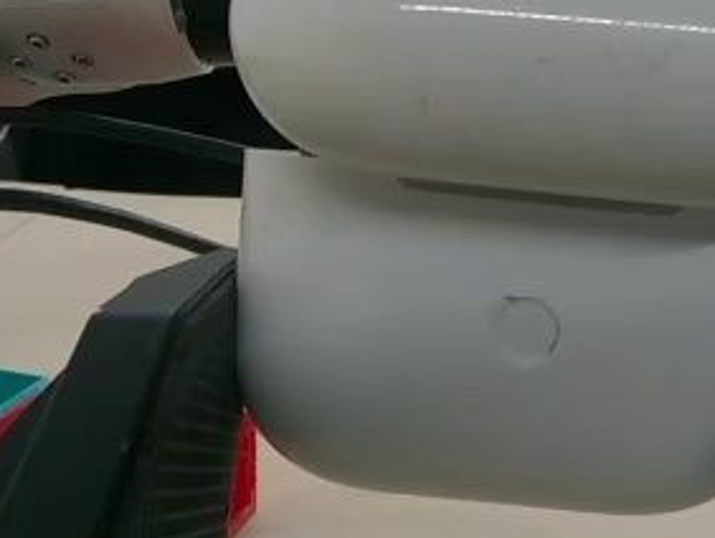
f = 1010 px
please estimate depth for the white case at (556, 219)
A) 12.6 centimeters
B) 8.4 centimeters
B
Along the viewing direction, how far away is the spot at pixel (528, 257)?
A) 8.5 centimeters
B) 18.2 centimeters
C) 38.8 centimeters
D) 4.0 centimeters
A
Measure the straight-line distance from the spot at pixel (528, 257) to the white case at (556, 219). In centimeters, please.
0.4 centimeters
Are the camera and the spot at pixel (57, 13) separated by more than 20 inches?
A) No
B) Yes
A
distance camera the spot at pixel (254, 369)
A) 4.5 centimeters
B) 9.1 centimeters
B
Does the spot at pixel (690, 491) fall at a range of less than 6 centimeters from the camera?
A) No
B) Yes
A
